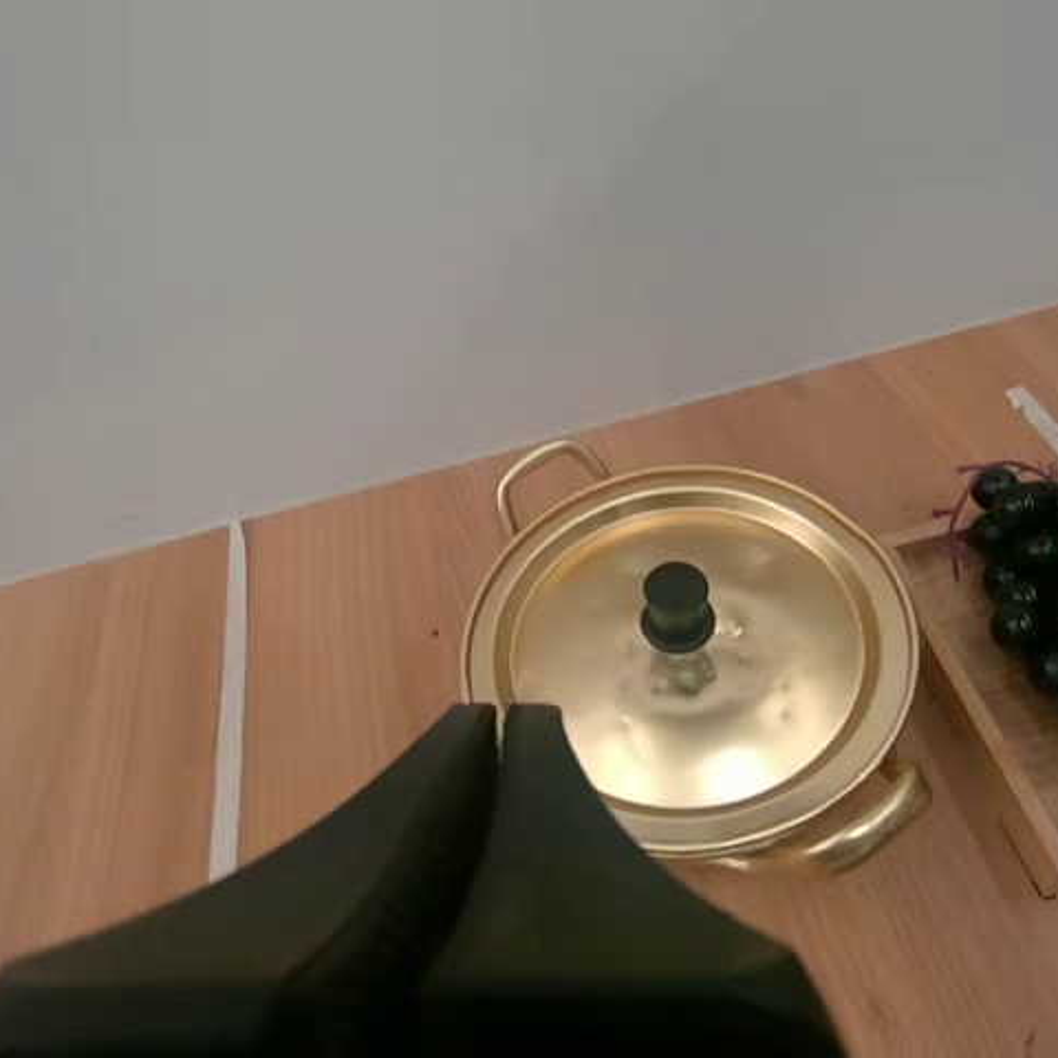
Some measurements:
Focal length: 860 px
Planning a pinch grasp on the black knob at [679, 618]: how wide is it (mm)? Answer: The black knob at [679, 618] measures 24 millimetres across.
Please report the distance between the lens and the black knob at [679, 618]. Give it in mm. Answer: The black knob at [679, 618] has a depth from the camera of 304 millimetres.
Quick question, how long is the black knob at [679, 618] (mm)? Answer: End to end, the black knob at [679, 618] spans about 34 millimetres.
